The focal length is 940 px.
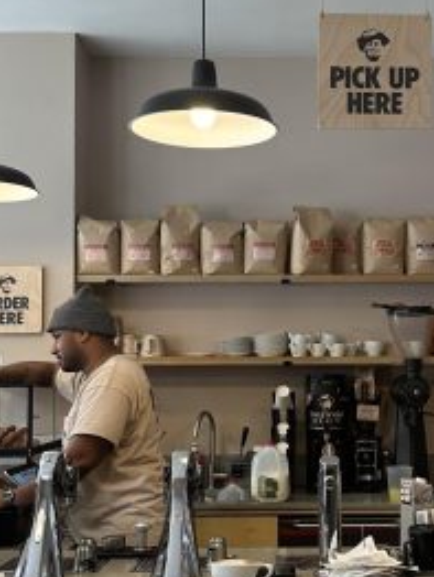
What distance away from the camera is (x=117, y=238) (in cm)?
509

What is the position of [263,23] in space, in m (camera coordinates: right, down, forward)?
(0.24, -1.36, 4.87)

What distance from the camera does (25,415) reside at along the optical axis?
16.6 ft

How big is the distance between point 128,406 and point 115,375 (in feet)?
0.38

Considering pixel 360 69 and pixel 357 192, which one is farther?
pixel 357 192

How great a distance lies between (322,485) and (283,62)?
10.8ft

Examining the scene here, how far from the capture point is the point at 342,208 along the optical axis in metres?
5.24

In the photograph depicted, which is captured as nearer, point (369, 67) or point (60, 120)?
point (369, 67)

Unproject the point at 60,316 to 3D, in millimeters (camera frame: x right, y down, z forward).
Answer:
(-546, 99, 3390)

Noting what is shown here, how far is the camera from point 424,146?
17.1 feet

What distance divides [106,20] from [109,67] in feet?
1.75

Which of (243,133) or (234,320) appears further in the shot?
(234,320)

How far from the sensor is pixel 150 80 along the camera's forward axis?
17.8 ft

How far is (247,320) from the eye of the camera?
207 inches

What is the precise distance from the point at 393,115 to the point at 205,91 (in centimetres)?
76

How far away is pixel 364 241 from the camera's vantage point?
4936 mm

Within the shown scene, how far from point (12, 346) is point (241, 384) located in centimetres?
124

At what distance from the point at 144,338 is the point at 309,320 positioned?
0.91m

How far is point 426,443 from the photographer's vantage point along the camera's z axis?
502 cm

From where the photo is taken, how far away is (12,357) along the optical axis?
16.7 ft

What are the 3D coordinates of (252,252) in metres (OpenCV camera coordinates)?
(0.19, -0.19, 4.94)
